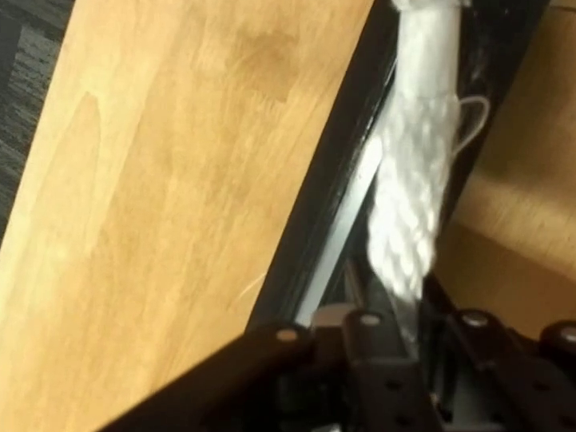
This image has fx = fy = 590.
Between the surface at column 562, row 406 and the surface at column 511, row 197, the distance is 5.6 inches.
The real-world distance between the surface at column 273, row 172 and the surface at column 68, row 233 is approximately 5.5 inches.
The range from the camera to the surface at column 273, row 172 is 10.6 inches.
The surface at column 217, row 61 lies at a distance from the surface at column 478, row 189 of about 5.3 inches.
The depth at the surface at column 478, row 189 is 9.0 inches.
The z-distance from the camera to the surface at column 562, row 406 is 3.6 inches.
The camera is separated from the surface at column 255, row 96 by 10.7 inches.
